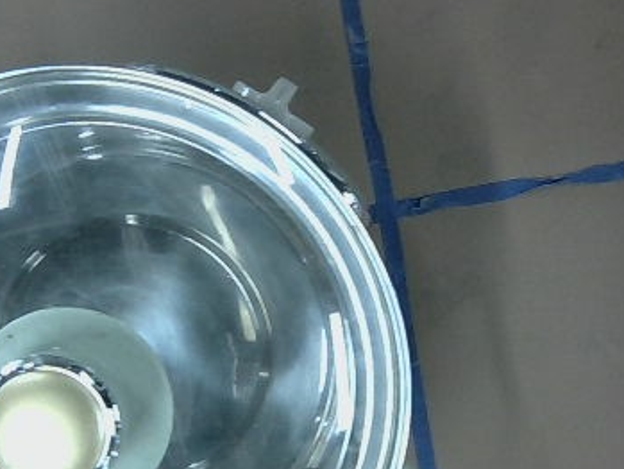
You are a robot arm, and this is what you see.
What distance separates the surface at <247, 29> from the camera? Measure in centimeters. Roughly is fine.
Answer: 43 centimeters
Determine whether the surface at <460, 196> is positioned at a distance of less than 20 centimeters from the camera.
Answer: no
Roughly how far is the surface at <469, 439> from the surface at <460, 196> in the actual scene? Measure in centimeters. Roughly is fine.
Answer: 13 centimeters
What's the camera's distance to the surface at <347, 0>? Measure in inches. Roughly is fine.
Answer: 17 inches
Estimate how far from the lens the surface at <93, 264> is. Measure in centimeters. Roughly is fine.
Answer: 38 centimeters
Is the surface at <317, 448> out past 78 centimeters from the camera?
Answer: no
